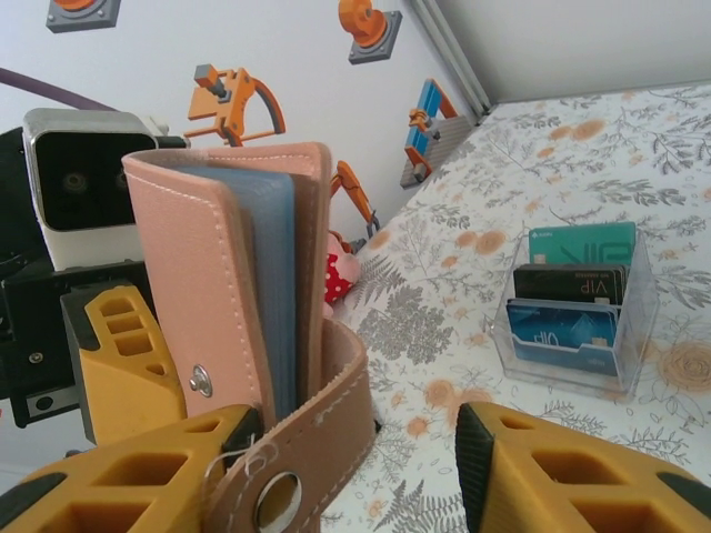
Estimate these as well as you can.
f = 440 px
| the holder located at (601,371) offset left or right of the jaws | 18.3 cm right |
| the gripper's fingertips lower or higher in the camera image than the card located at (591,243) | lower |
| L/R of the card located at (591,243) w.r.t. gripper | right |
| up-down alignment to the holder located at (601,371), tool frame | 14.4 cm down |
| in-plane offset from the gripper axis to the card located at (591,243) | 19.3 cm right and 7.1 cm down |
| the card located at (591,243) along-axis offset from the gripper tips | 26.1 cm |
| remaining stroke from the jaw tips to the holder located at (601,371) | 18.9 cm |
